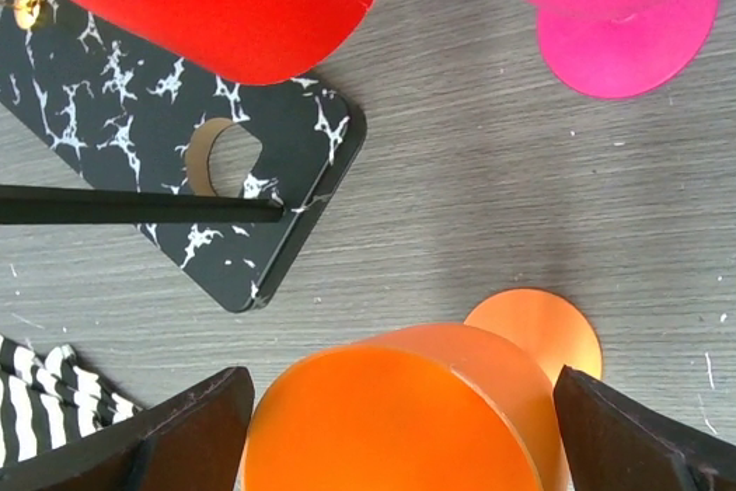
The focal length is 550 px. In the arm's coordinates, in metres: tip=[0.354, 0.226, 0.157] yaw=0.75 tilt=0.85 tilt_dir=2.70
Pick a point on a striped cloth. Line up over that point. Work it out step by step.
Striped cloth: pixel (32, 406)
Where the gripper would land: (514, 323)
Error right in the image ≈ -0.365 m
Error up in the image ≈ -0.078 m
Image right, in the arm's axes = (cos(yaw), sin(yaw)) = (cos(0.75), sin(0.75)) = (0.732, 0.682)
Image up, in the arm's axes = (-sin(yaw), cos(yaw)) = (-0.682, 0.732)
Move = error right × image right + error up × image up = -0.365 × (0.732, 0.682) + (-0.078) × (-0.682, 0.732) = (-0.214, -0.306) m
New position = tip + move = (0.354, 0.226) + (-0.214, -0.306) = (0.140, -0.080) m
Distance to move = √((-0.214)² + (-0.306)²) = 0.373 m
Already lined up (within 0.02 m)? 0.373 ≥ 0.02, so no
